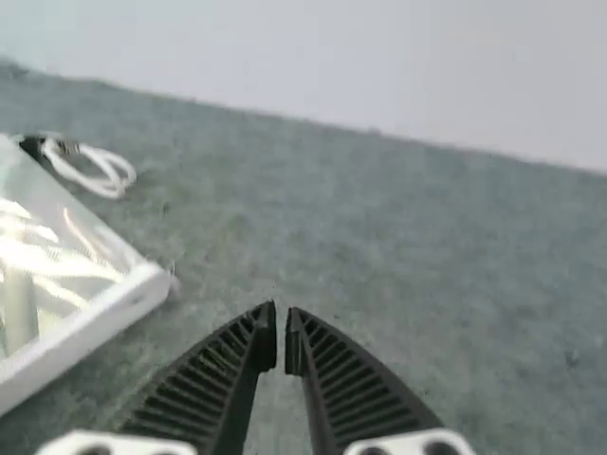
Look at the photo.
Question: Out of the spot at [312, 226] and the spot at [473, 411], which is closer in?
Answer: The spot at [473, 411] is closer to the camera.

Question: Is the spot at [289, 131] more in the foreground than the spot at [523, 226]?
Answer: Nope

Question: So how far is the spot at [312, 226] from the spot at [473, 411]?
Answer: I get 14.6 centimeters.

